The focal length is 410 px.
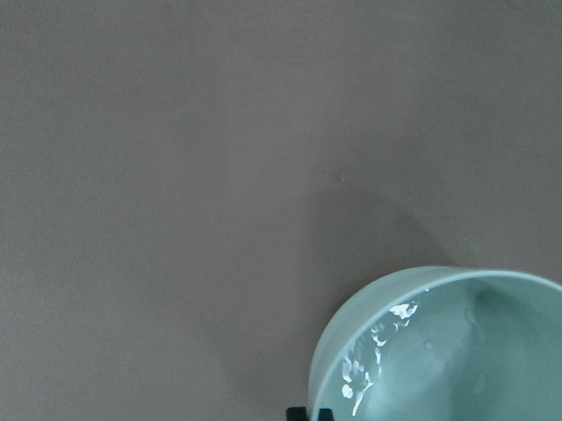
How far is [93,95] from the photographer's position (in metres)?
0.147

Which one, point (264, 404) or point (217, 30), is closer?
point (217, 30)

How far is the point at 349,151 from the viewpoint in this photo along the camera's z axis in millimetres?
169

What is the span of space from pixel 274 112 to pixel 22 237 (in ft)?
0.347

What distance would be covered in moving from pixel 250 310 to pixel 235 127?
7.6 centimetres

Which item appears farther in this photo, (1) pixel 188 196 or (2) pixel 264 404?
(2) pixel 264 404

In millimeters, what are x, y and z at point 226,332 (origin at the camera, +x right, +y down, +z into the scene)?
(-23, 51, 172)

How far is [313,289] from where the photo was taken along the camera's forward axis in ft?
0.580

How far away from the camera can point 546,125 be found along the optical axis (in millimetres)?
186

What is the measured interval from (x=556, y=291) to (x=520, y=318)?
19 mm

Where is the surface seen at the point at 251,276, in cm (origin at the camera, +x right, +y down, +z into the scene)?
(-1.2, 2.7, 17.0)

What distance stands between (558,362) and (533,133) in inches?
3.94

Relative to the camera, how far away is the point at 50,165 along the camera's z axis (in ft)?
0.487

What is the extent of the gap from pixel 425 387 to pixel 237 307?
9.7 centimetres

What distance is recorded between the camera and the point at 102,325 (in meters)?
0.162

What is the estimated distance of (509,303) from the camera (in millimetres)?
180

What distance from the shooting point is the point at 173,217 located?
0.160m

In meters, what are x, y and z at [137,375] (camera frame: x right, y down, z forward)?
(-0.059, 0.068, 0.168)

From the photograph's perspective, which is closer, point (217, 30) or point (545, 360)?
point (217, 30)

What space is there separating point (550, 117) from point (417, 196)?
73 millimetres

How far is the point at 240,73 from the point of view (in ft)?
0.511
